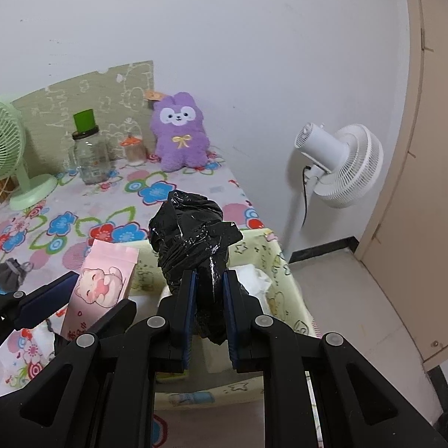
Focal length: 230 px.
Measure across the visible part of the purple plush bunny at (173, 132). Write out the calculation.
Actual size ≈ 12.3 cm
Edge pixels: (155, 136), (203, 127)
Apparent size = √((203 − 155)² + (136 − 127)²) = 49 px
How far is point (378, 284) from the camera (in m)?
1.034
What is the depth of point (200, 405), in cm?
11.1
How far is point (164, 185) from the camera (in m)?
0.505
